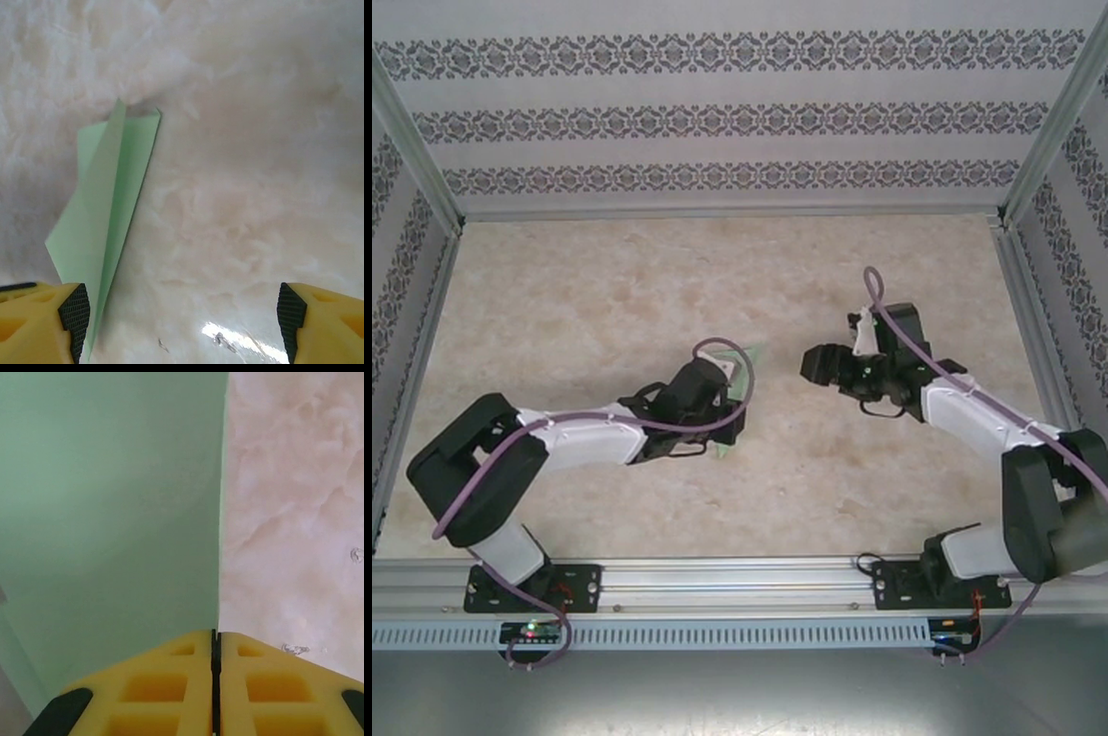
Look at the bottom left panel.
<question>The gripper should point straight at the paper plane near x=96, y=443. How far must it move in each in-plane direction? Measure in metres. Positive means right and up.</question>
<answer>-0.041, 0.037</answer>
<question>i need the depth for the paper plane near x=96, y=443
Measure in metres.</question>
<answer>0.127</answer>
